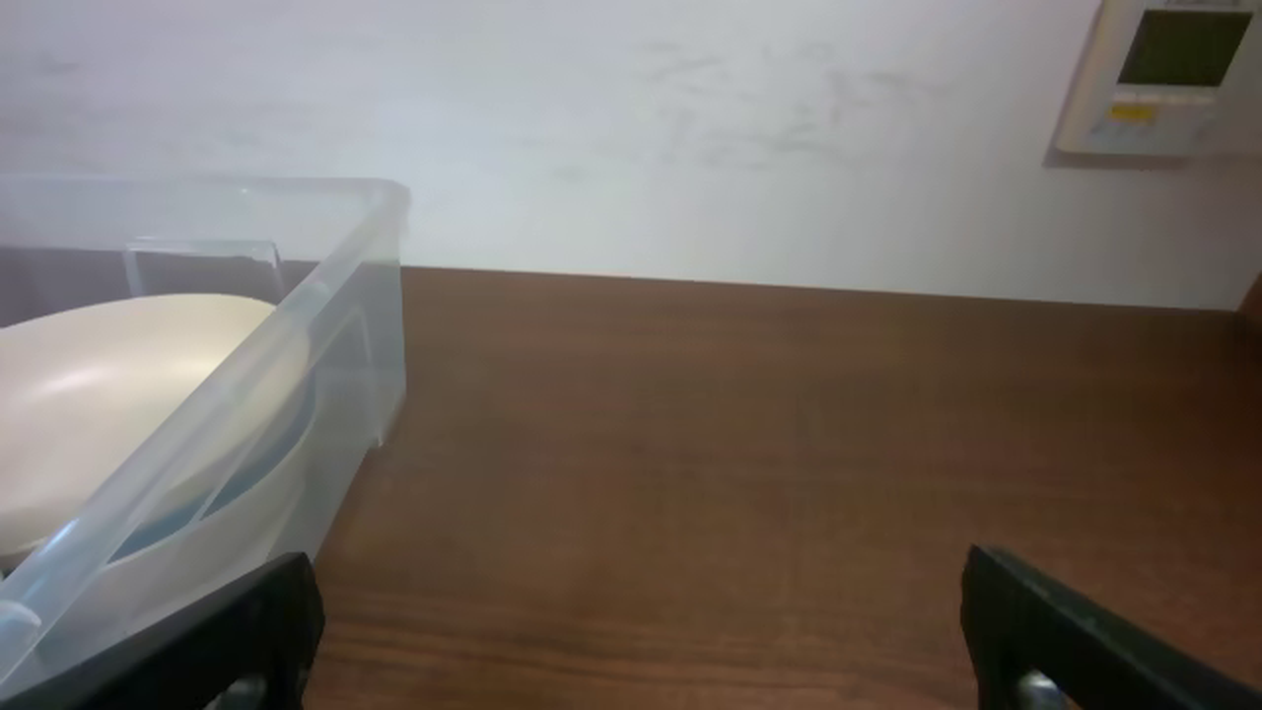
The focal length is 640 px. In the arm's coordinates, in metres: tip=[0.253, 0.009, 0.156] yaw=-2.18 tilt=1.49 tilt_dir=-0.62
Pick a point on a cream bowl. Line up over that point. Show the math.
Cream bowl: pixel (119, 395)
Going straight down, the gripper lands: below the image
Gap right in the image ≈ -0.281 m
Gap up in the image ≈ 0.231 m
Image right, in the arm's axes = (cos(yaw), sin(yaw)) = (cos(-2.18), sin(-2.18)) = (-0.572, -0.820)
Image up, in the arm's axes = (-sin(yaw), cos(yaw)) = (0.820, -0.572)
Move = gap right · image right + gap up · image up = -0.281 · (-0.572, -0.820) + 0.231 · (0.820, -0.572) = (0.350, 0.098) m
Target = tip + move = (0.253, 0.009) + (0.350, 0.098) = (0.603, 0.107) m
Length of the move = √(0.350² + 0.098²) = 0.363 m
Lined up before moving (within 0.02 m)? 0.363 ≥ 0.02, so no
